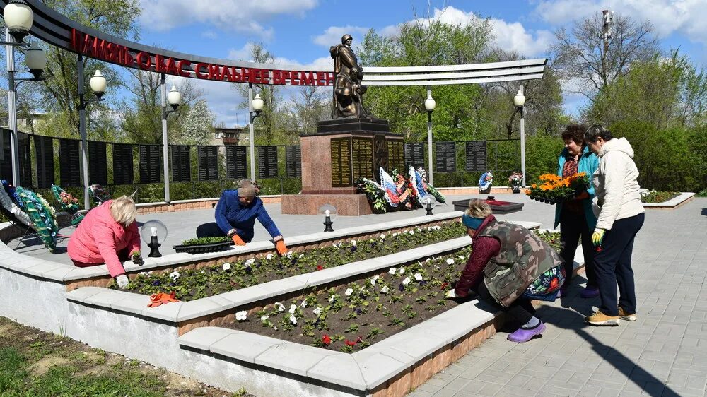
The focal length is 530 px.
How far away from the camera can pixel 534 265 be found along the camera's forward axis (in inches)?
178

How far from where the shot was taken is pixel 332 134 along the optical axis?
1541 centimetres

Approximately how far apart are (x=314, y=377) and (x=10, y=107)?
358 inches

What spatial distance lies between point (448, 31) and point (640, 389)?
113ft

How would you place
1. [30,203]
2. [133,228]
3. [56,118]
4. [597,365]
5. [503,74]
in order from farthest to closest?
[56,118], [503,74], [30,203], [133,228], [597,365]

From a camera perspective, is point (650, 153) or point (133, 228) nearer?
point (133, 228)

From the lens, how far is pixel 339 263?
7105 mm

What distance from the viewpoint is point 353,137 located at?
1512 cm

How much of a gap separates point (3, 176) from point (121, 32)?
21036 mm

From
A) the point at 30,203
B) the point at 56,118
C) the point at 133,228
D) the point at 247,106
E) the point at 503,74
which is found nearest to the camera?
the point at 133,228

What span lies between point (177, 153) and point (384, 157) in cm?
901

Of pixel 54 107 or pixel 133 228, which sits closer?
pixel 133 228

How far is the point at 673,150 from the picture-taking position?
78.0 feet

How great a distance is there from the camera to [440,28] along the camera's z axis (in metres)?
35.2

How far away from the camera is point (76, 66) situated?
2784 cm

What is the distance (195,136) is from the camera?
169 feet

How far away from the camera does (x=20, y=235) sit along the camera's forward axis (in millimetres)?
11188

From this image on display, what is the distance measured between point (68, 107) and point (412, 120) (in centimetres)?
1948

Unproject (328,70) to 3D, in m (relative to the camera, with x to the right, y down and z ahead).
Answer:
(-1.08, -5.51, 22.91)

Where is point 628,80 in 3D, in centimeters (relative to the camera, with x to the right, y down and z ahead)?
(1562, -672, 3027)

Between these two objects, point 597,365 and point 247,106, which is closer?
point 597,365

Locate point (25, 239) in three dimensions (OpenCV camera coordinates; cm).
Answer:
(-642, 81, 1043)

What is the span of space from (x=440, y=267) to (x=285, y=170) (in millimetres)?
17642
